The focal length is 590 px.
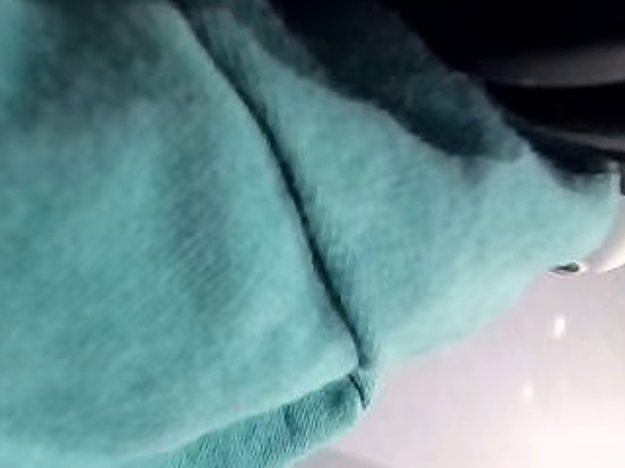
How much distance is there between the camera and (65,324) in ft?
0.19

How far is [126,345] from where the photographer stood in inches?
2.36

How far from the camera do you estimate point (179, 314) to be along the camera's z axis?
60 mm

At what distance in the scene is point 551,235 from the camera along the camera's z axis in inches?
3.07

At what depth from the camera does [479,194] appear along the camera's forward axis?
0.226 ft

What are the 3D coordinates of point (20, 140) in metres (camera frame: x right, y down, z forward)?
(-0.027, -0.009, 0.054)

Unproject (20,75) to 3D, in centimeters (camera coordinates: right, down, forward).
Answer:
(-2.8, -1.5, 5.4)

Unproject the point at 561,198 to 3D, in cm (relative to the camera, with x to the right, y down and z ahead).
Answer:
(3.1, -0.4, 7.5)

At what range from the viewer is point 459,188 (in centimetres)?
6.8

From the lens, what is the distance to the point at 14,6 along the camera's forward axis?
5.3 cm

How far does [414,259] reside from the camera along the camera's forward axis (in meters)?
0.07

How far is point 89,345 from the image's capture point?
5.9 cm
